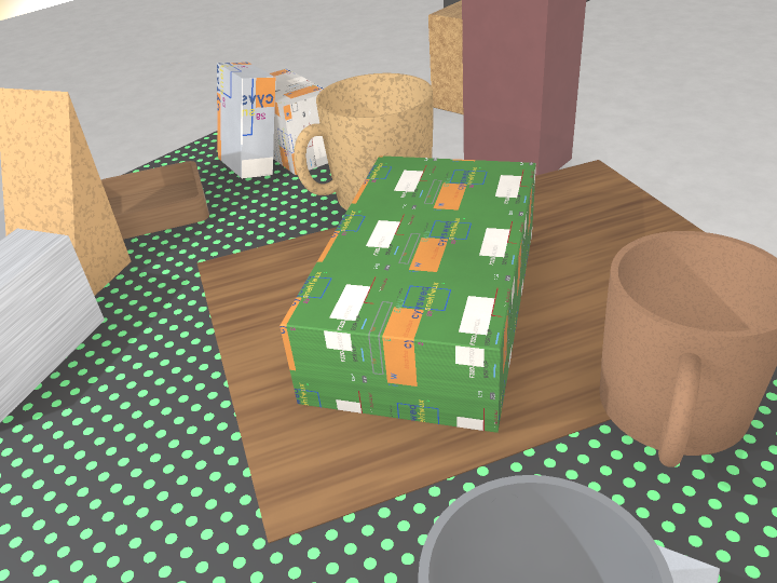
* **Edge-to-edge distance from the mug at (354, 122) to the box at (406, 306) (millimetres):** 7
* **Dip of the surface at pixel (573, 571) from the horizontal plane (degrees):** 82
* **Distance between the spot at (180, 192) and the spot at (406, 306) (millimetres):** 348
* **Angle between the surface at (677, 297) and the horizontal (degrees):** 88
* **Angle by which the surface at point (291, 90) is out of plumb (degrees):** 90
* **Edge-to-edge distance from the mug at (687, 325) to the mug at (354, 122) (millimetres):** 226
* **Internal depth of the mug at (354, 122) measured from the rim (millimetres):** 89
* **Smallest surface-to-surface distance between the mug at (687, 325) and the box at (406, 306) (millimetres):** 52
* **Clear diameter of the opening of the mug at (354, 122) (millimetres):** 93
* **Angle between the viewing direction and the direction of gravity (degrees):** 53
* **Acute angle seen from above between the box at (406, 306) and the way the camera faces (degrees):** 18
